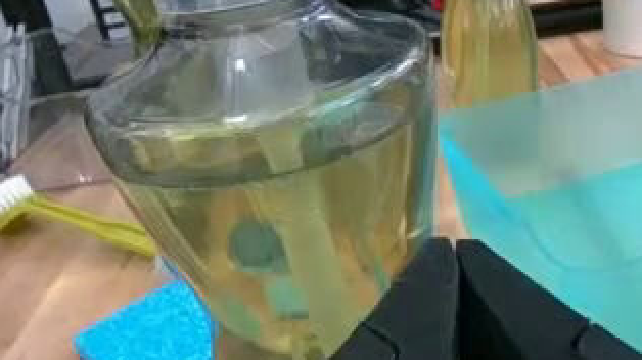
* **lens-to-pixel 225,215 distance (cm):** 10.9
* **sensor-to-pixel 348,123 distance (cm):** 10.4
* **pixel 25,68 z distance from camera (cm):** 71.0
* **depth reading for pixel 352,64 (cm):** 10.8
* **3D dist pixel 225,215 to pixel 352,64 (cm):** 3.2
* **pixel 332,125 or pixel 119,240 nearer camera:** pixel 332,125
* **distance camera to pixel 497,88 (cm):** 44.7
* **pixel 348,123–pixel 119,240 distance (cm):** 38.7
